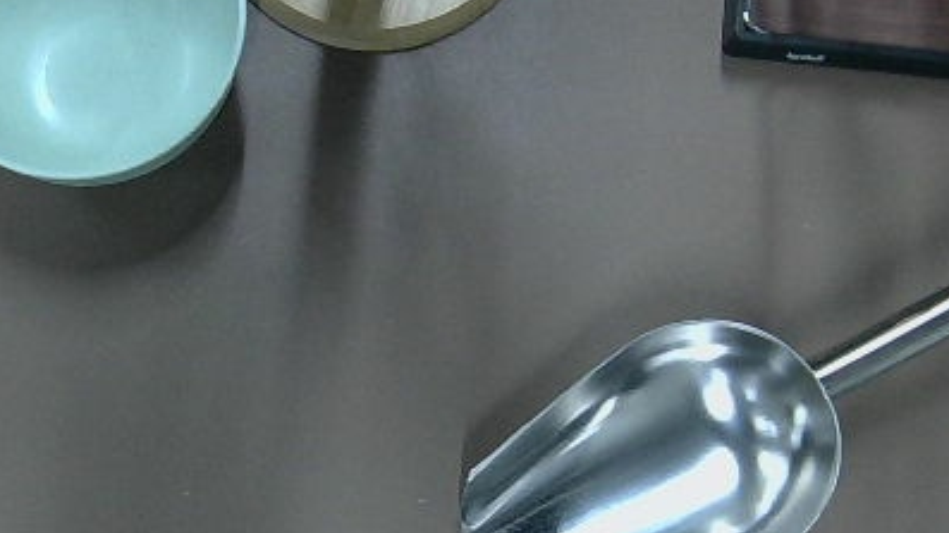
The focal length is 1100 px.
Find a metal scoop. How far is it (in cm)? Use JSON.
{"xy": [682, 464], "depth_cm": 43.8}
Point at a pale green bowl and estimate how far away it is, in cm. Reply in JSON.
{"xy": [75, 3], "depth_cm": 48.3}
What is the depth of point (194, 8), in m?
0.470
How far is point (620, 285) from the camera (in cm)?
47.4
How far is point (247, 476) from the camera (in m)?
0.466
